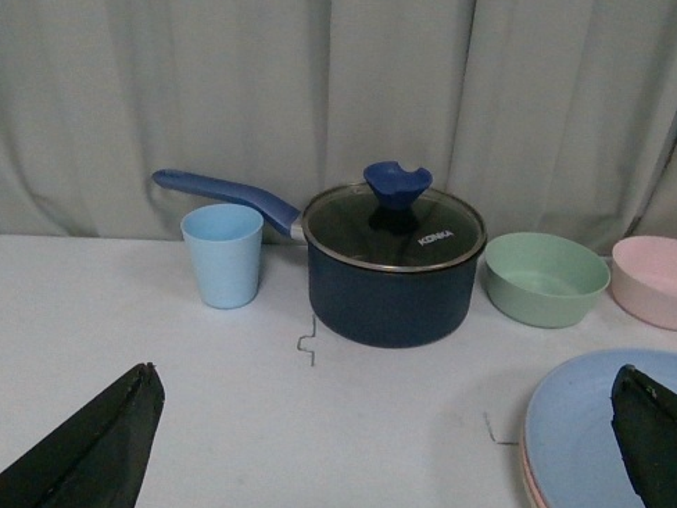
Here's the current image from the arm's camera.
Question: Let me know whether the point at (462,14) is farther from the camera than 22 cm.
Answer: yes

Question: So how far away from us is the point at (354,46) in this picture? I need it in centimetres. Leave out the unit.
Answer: 49.9

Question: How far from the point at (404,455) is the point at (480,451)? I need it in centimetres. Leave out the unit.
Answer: 5.7

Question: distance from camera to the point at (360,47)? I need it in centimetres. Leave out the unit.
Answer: 50.1

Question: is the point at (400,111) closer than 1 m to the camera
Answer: yes

